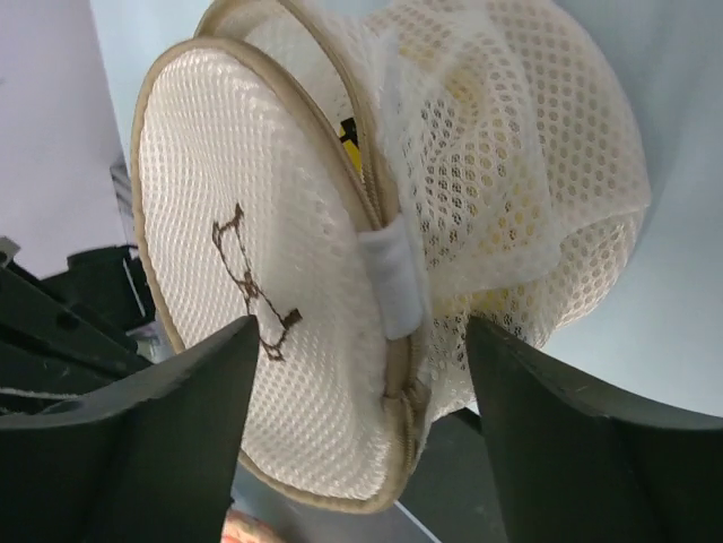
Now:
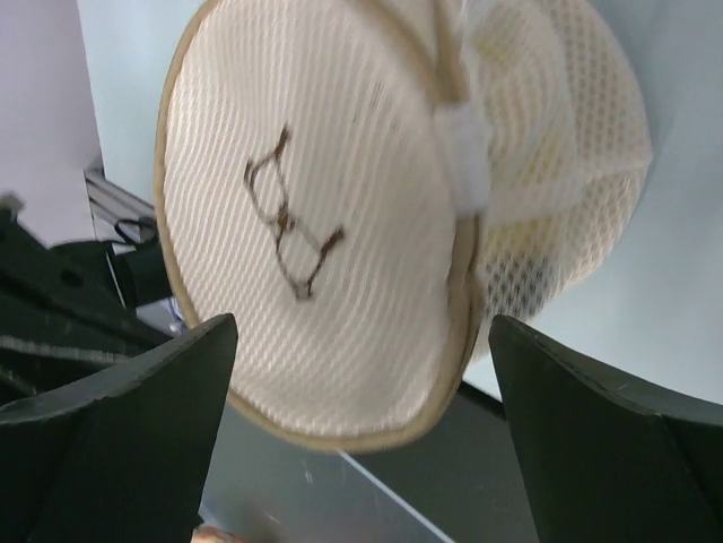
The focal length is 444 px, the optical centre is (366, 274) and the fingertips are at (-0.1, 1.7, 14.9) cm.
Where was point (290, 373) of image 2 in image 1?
[268, 423]
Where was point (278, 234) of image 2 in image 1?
[247, 295]
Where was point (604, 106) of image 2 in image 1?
[594, 145]
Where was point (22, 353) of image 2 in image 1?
[23, 396]
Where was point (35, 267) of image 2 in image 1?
[31, 314]
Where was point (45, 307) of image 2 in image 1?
[43, 352]
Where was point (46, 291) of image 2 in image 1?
[43, 337]
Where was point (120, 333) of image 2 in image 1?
[115, 374]
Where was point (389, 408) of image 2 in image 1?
[352, 481]
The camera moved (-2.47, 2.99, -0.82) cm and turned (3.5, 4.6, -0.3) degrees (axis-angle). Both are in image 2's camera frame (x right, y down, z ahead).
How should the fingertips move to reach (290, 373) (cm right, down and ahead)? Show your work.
In image 1: (268, 423)
Lens distortion: small
With the camera's turn undone = (268, 423) rotated by (-3.5, -4.6, 0.3) degrees = (226, 457)
Disparity in y = 457 - 373 = 84 px
Pixels from centre = 457 - 274 = 183 px
Depth = (focal length * move down - pixels from centre * move ahead) / disparity = (444 * 2.99 - 183 * (-0.82)) / 84 = (1327.56 - (-150.06)) / 84 = 1477.62 / 84 = 17.6 cm
Right of the camera = (x - centre x) * depth / focal length = (290 - 366) * 17.6 / 444 = -3.0 cm
Down from the camera = (y - centre y) * depth / focal length = (373 - 274) * 17.6 / 444 = 3.9 cm
From the fingertips = (right, down, depth) - fingertips = (-3.0, 3.9, 17.6) - (-0.1, 1.7, 14.9) = (-2.9, 2.2, 2.7) cm
Between the fingers? no
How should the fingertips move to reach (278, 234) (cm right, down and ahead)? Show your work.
In image 1: (247, 295)
Lens distortion: small
With the camera's turn undone = (247, 295) rotated by (-3.5, -4.6, 0.3) degrees = (207, 322)
Disparity in y = 322 - 234 = 88 px
Pixels from centre = 322 - 274 = 48 px
Depth = (focal length * move down - pixels from centre * move ahead) / disparity = (444 * 2.99 - 48 * (-0.82)) / 88 = (1327.56 - (-39.36)) / 88 = 1366.92 / 88 = 15.5 cm
Right of the camera = (x - centre x) * depth / focal length = (278 - 366) * 15.5 / 444 = -3.1 cm
Down from the camera = (y - centre y) * depth / focal length = (234 - 274) * 15.5 / 444 = -1.4 cm
From the fingertips = (right, down, depth) - fingertips = (-3.1, -1.4, 15.5) - (-0.1, 1.7, 14.9) = (-3.0, -3.1, 0.6) cm
Between the fingers? no
